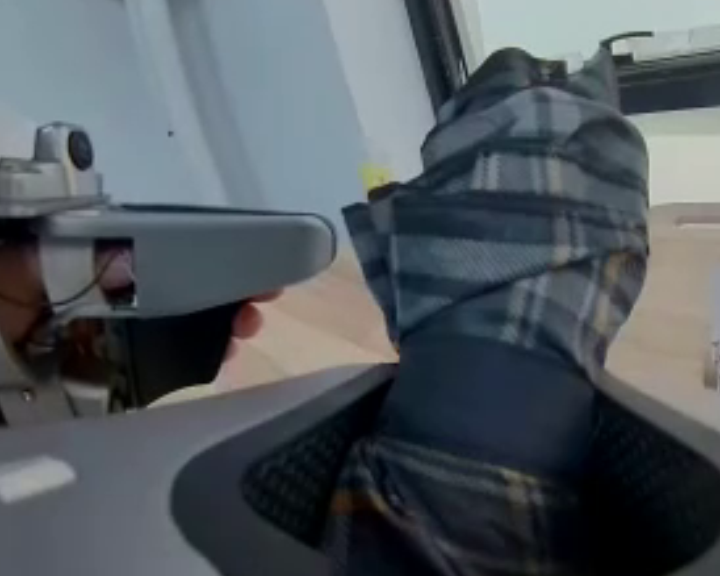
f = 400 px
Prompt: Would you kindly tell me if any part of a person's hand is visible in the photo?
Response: Yes

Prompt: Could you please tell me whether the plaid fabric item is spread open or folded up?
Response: Folded up

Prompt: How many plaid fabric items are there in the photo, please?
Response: One

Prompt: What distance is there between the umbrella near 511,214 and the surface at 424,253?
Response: Somewhere around 2.2 cm.

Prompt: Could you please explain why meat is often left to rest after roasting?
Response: Resting lets the juices settle back through the meat, so it stays moist when sliced.

